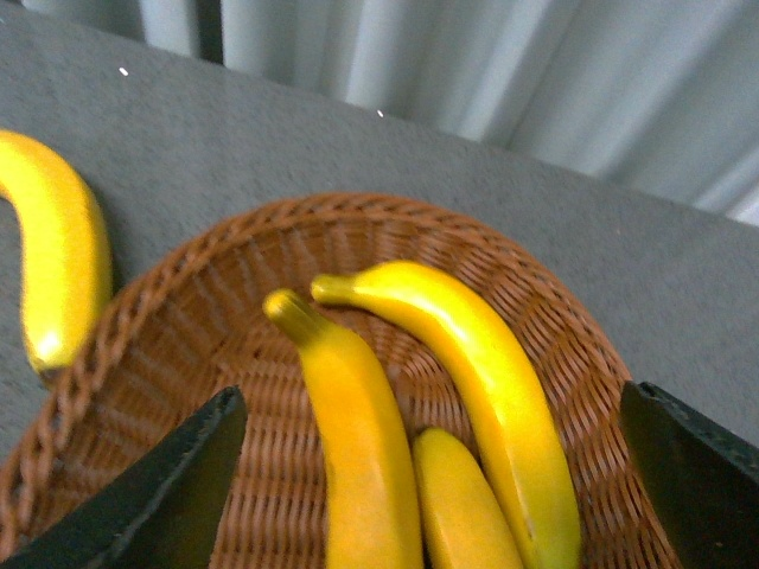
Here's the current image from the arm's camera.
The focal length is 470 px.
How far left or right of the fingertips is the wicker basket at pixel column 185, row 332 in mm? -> left: 102 mm
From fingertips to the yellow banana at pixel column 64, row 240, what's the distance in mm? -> 229 mm
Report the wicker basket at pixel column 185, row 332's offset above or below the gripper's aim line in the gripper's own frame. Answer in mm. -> down: 61 mm
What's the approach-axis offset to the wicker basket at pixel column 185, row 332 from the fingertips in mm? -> 109 mm
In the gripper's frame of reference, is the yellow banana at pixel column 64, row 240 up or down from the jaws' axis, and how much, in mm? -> down: 30 mm
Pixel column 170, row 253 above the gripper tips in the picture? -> yes
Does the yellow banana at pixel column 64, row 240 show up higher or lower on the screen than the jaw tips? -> higher
